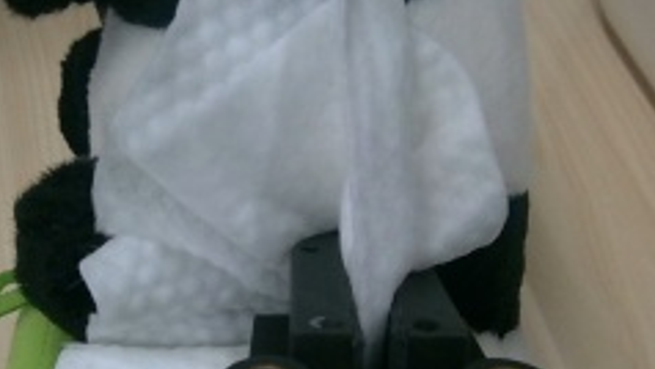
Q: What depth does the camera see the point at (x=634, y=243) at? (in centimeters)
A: Approximately 24.3 cm.
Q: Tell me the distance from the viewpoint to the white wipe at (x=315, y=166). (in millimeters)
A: 102 mm or so.
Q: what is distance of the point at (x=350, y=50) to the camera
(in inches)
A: Somewhere near 3.8 in.
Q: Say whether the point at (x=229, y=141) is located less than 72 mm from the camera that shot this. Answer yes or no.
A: no
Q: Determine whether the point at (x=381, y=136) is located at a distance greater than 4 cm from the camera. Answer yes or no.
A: yes
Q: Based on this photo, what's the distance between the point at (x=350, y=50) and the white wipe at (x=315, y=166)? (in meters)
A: Straight line: 0.019 m.
